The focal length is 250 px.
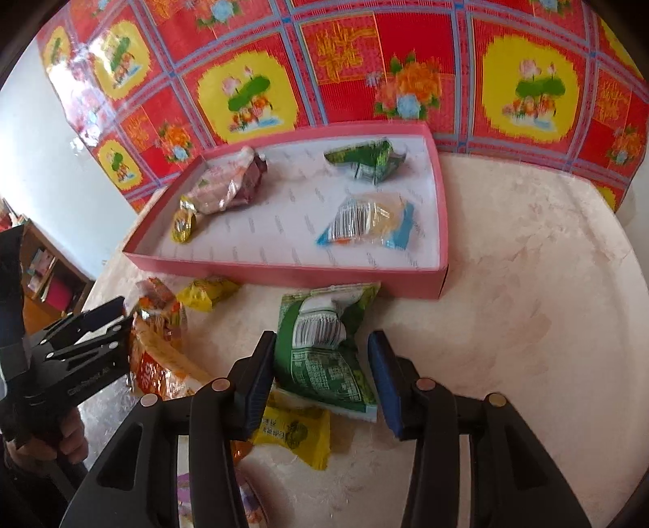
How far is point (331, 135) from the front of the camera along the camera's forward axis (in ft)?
0.75

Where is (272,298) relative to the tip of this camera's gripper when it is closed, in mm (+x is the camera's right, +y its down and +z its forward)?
(-35, -20, 26)

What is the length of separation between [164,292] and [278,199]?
0.12 metres

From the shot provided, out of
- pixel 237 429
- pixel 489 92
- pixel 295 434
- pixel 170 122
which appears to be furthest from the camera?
pixel 170 122

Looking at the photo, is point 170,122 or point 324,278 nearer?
point 324,278

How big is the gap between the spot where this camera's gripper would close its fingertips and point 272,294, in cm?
5.0

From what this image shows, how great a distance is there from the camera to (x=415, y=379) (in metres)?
0.08

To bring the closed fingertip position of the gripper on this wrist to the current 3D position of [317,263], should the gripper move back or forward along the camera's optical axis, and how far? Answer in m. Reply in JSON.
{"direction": "forward", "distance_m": 0.032}

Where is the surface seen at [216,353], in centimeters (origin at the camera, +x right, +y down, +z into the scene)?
(-6.9, 5.1, 14.2)

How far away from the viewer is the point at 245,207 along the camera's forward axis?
0.22 meters

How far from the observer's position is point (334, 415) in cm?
10.8

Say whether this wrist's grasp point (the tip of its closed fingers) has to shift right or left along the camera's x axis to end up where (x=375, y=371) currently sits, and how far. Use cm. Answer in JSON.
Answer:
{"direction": "right", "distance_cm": 2.0}

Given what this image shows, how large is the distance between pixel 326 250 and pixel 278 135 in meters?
0.16

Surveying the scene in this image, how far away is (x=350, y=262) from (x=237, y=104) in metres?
0.21

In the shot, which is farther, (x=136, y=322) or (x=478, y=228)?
(x=478, y=228)

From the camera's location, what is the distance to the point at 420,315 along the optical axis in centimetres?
12.8

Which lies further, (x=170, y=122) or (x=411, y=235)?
(x=170, y=122)

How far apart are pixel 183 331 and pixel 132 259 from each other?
12.4 centimetres

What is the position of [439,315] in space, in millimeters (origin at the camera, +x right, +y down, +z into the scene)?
(62, 24, 125)

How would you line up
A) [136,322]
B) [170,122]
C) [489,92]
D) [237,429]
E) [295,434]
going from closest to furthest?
[237,429] → [295,434] → [136,322] → [489,92] → [170,122]

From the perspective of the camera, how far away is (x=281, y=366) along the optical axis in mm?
95

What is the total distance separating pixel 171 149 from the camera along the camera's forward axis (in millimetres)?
267

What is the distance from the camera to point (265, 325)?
5.75 inches

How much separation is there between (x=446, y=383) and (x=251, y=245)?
162 mm

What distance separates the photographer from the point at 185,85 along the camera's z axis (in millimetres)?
187

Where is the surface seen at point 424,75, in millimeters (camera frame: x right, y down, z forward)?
(86, -172, 154)

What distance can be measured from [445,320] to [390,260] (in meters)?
0.05
